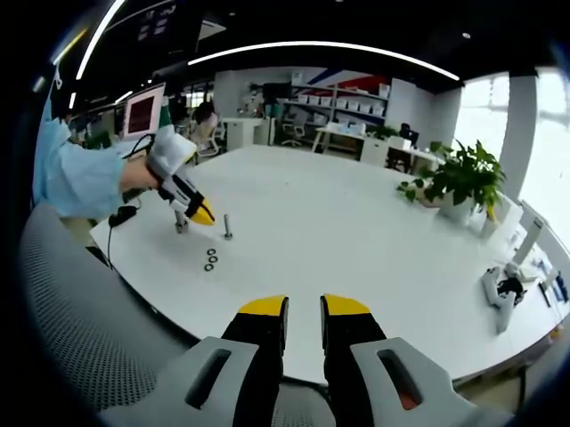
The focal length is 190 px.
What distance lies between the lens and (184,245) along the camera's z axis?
0.361 meters

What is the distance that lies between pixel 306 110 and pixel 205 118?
356.6 centimetres

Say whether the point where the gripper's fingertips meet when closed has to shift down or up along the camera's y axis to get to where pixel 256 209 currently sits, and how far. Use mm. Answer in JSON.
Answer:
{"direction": "up", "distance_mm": 65}

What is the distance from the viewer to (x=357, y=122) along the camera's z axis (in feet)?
14.829

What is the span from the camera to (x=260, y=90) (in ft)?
14.897

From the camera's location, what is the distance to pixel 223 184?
645 mm

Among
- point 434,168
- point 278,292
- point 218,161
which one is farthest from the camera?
point 434,168

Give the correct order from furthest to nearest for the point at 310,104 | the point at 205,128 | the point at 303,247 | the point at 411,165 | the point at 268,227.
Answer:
the point at 310,104 → the point at 411,165 → the point at 205,128 → the point at 268,227 → the point at 303,247

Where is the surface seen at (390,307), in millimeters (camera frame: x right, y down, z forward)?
(164, 170, 278)

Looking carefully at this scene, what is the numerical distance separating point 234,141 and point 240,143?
133 millimetres

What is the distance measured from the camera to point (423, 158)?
2.645 meters

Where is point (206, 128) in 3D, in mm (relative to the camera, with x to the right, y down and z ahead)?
(-1209, -1104, 2072)

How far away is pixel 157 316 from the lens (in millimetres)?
210

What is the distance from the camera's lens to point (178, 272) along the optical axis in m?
0.294

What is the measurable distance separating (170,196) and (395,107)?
210.68 inches

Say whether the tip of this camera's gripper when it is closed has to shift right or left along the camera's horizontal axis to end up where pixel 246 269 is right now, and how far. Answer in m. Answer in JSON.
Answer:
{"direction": "left", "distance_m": 0.109}

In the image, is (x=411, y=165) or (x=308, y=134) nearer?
(x=411, y=165)

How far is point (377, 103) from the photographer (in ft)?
13.461

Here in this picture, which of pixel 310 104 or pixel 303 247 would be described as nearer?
pixel 303 247

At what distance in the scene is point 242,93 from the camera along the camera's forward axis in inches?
188.16

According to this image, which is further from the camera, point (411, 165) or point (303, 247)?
point (411, 165)

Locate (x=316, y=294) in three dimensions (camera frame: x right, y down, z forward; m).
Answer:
(0.031, 0.140, 0.302)

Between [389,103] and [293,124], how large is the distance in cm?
270.6

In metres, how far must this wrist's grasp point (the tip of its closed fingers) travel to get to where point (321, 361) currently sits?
0.164

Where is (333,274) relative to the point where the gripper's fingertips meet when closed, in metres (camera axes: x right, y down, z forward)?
(0.056, 0.063, 0.217)

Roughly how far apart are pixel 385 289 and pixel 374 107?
517.1 centimetres

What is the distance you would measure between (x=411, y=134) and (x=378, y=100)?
2.019 metres
